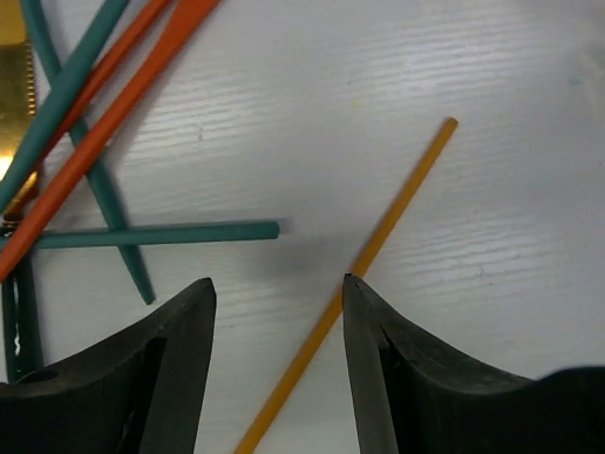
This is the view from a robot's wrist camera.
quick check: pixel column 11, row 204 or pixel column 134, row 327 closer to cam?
pixel column 134, row 327
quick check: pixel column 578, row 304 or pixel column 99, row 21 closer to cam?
pixel column 99, row 21
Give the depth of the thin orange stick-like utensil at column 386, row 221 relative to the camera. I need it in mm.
186
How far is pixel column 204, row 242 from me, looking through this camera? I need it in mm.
192
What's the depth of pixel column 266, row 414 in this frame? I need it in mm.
206
